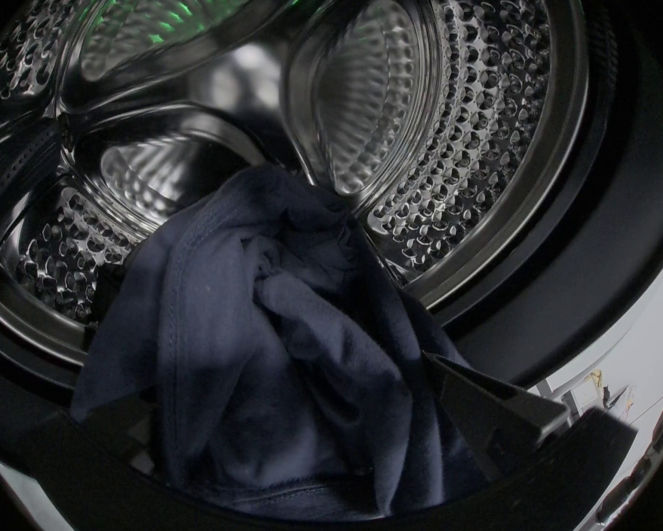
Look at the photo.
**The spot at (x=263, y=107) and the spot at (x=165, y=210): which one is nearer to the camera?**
The spot at (x=263, y=107) is the nearer one.

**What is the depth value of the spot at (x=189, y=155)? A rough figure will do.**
173 millimetres.

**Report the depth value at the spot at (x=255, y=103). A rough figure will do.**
Roughly 153 millimetres from the viewpoint.

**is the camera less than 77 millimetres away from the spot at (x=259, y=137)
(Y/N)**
N

